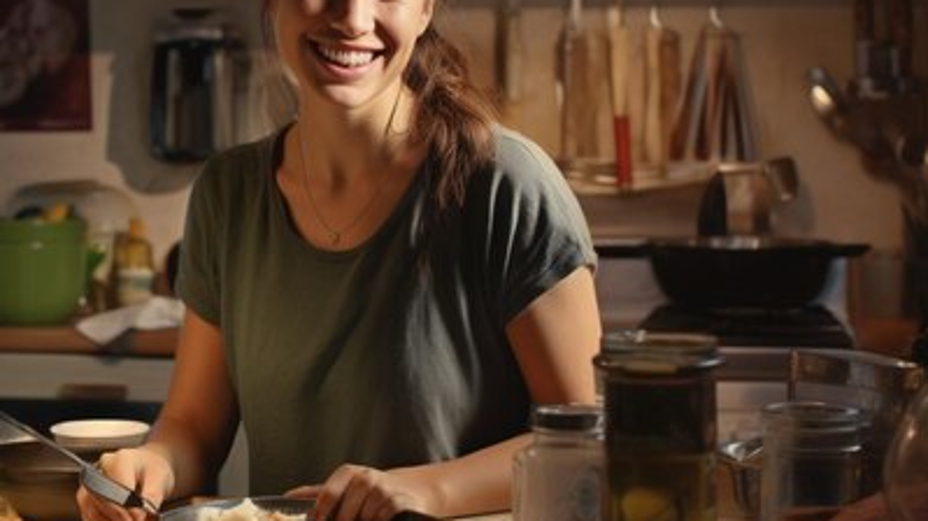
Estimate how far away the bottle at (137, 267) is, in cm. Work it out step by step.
Edge pixels: (133, 217), (133, 304)
Real span: about 20.1 cm
Span in the image = 304 - 217 = 87 px
Focal length: about 1730 px
Distance from the camera = focal length * real span / span in the image = 1730 * 20.1 / 87 = 399.7 cm
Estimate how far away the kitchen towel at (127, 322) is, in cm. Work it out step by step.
Edge pixels: (79, 333), (184, 306)
Real span: about 22.1 cm
Span in the image = sqrt((184 - 79)^2 + (333 - 306)^2) = 108 px
Distance from the camera = focal length * real span / span in the image = 1730 * 22.1 / 108 = 354.0 cm
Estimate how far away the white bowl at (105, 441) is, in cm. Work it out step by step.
Edge pixels: (49, 433), (149, 432)
Real span: about 11.0 cm
Span in the image = sqrt((149 - 49)^2 + (433 - 432)^2) = 100 px
Distance from the camera = focal length * real span / span in the image = 1730 * 11.0 / 100 = 190.3 cm
